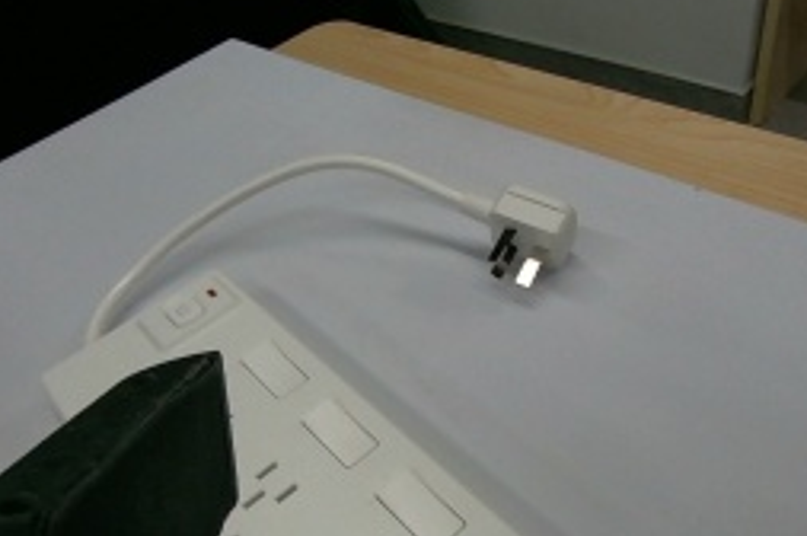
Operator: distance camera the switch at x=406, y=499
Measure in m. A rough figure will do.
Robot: 0.22 m.
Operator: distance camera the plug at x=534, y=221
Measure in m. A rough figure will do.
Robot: 0.30 m.
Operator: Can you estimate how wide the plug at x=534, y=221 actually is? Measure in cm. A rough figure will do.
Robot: 3 cm.
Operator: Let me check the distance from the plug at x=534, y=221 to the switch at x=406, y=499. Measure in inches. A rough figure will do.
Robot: 5 in.
